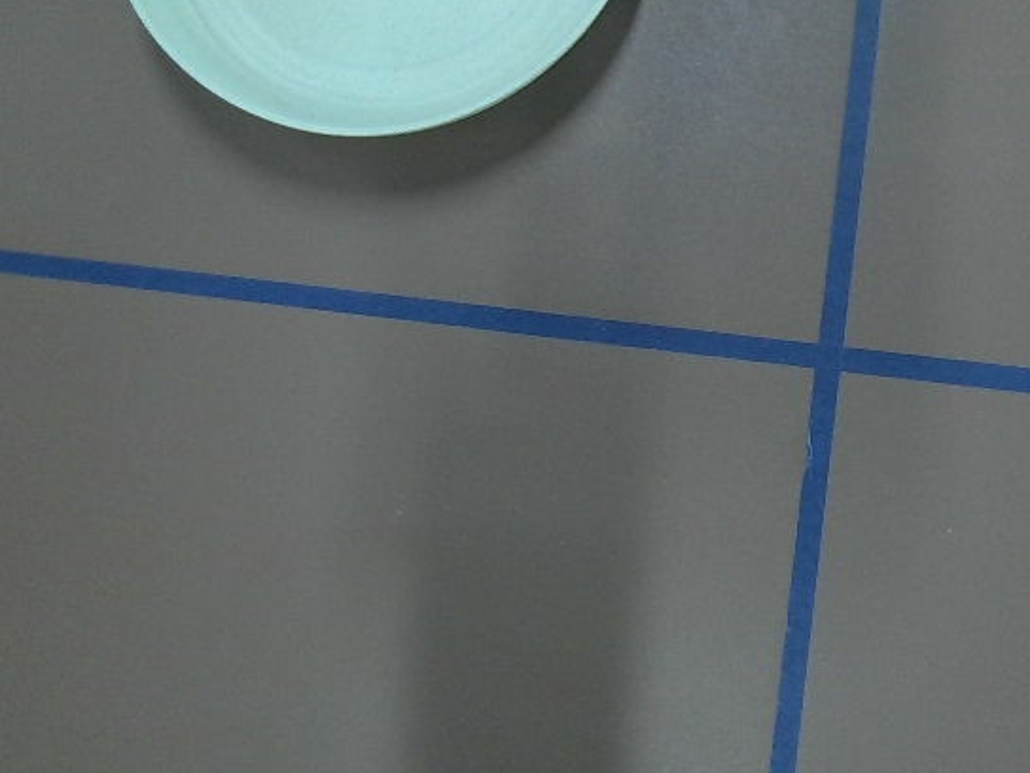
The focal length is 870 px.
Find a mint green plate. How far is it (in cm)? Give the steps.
Location: (326, 29)
Edges: (150, 31), (584, 31)
Apparent size = 584 - 150 = 434 px
Actual size: about 17.9 cm
Depth = focal length * actual size / apparent size = 870 * 17.9 / 434 = 35.9 cm
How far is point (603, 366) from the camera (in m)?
0.367
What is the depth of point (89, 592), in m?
0.379
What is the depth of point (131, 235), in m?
0.385
